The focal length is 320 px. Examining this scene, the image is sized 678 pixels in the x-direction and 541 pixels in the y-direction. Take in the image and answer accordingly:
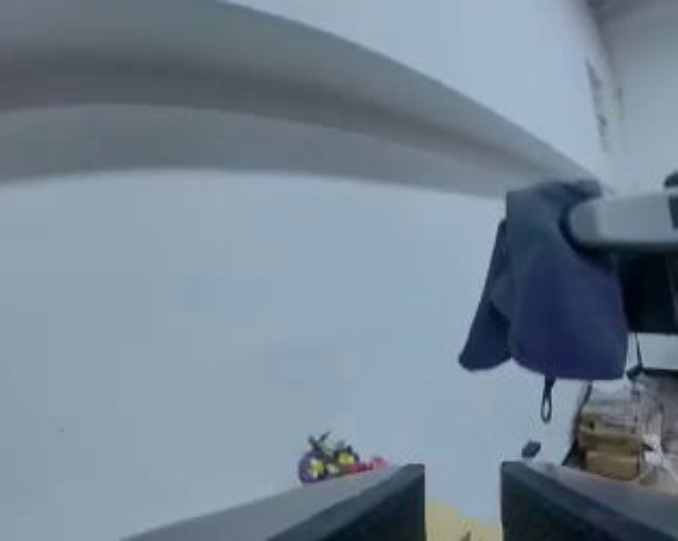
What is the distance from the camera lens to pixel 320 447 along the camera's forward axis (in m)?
0.50

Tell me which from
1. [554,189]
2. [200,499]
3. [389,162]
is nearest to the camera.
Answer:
[554,189]

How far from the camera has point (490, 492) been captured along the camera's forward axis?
0.81m

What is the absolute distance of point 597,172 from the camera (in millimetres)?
1213

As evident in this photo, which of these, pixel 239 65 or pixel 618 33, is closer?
pixel 239 65

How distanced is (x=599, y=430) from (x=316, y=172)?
1628 millimetres

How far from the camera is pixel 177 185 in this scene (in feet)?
1.54

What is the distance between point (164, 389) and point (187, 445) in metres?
0.09

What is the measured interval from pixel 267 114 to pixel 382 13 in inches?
9.91

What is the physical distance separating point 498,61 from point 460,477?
114.1cm

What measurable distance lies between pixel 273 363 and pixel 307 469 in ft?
0.57

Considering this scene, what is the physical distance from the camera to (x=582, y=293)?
0.14m

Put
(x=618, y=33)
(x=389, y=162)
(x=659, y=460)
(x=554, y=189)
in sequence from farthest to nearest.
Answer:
(x=618, y=33) → (x=659, y=460) → (x=389, y=162) → (x=554, y=189)

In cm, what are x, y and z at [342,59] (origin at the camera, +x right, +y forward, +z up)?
(-1.4, 48.8, 33.3)

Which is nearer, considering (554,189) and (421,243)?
(554,189)

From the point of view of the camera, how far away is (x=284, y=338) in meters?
0.54

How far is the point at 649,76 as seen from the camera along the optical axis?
5.108 feet

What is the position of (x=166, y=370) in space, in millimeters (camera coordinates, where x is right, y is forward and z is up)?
(-244, 443, -128)

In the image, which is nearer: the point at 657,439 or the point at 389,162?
the point at 389,162

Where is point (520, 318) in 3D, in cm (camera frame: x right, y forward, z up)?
(10.0, 15.9, -2.6)

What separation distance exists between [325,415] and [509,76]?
936 mm

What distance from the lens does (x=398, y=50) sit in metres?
0.50

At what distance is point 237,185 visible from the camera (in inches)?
20.40
